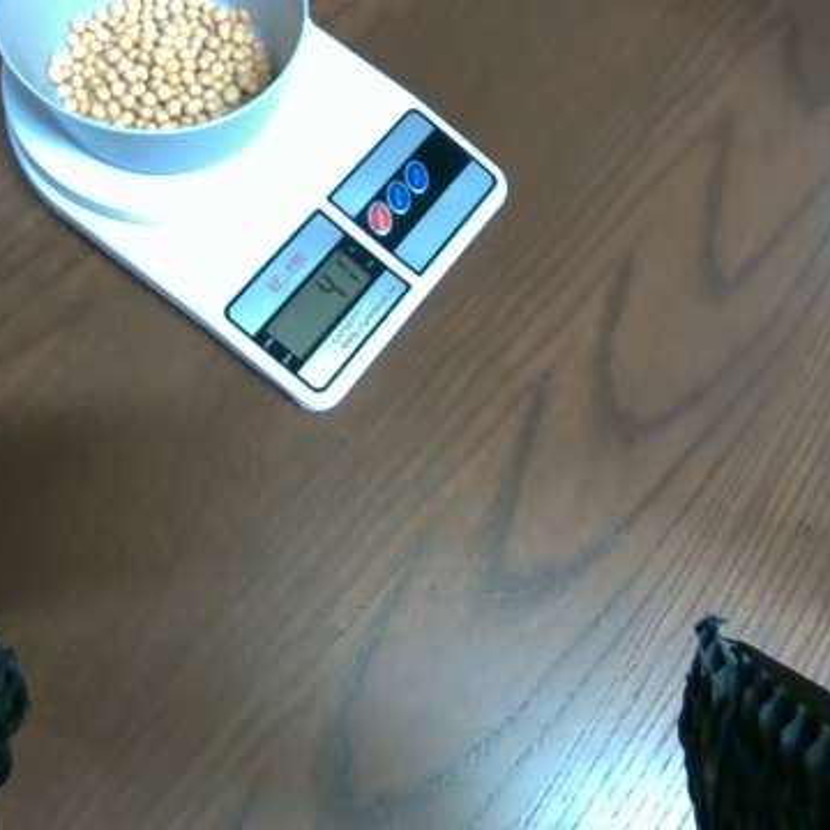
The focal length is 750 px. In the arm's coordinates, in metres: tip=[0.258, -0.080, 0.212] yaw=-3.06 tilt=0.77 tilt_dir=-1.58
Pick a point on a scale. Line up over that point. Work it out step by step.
Scale: pixel (298, 240)
Where the gripper would land: (303, 662)
Error right in the image ≈ -0.008 m
Error up in the image ≈ 0.179 m
Image right, in the arm's axes = (cos(yaw), sin(yaw)) = (cos(-3.06), sin(-3.06)) = (-0.997, -0.082)
Image up, in the arm's axes = (-sin(yaw), cos(yaw)) = (0.082, -0.997)
Move = error right × image right + error up × image up = -0.008 × (-0.997, -0.082) + 0.179 × (0.082, -0.997) = (0.023, -0.178) m
New position = tip + move = (0.258, -0.080) + (0.023, -0.178) = (0.281, -0.258) m
Distance to move = √(0.023² + (-0.178)²) = 0.179 m
Lined up before moving (within 0.02 m)? 0.179 ≥ 0.02, so no
